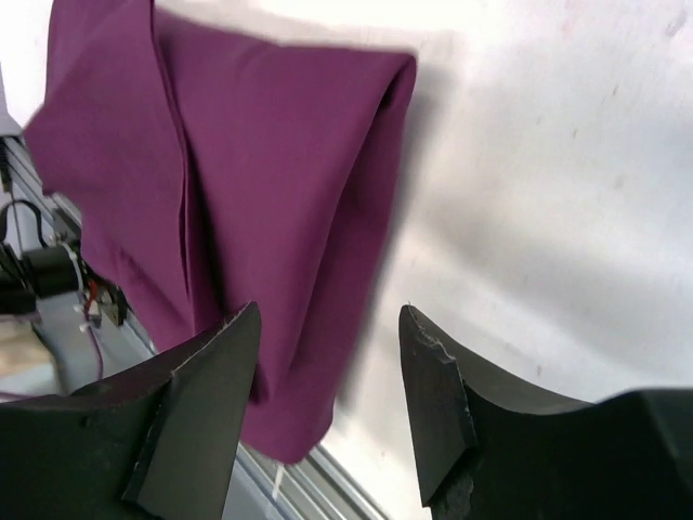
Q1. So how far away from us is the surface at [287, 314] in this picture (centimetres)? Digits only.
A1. 18.7

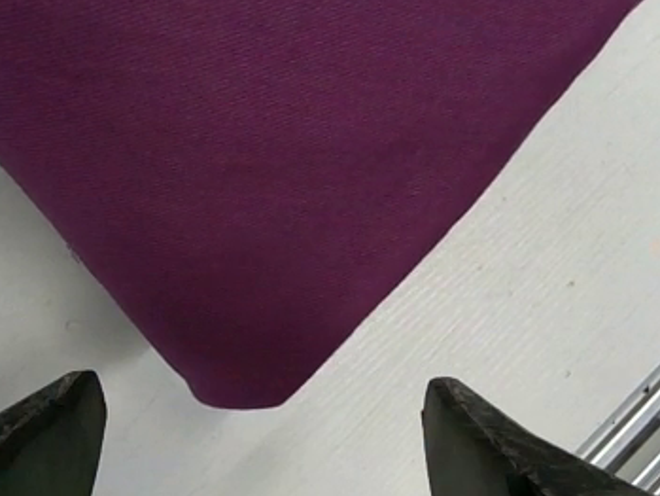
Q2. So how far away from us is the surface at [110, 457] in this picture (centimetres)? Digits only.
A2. 20.7

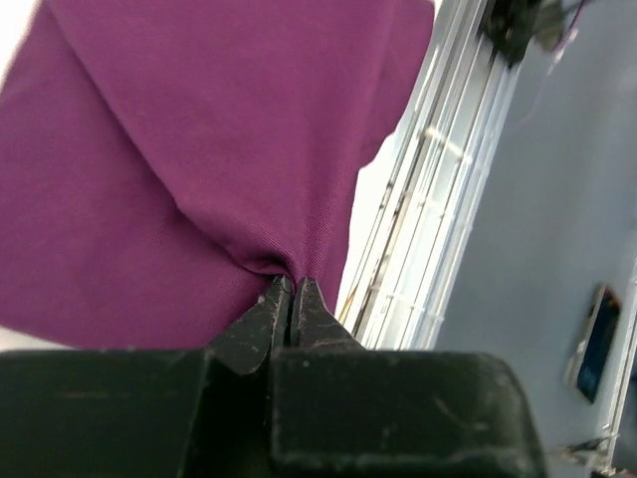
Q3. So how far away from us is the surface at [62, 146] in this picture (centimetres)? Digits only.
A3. 20.0

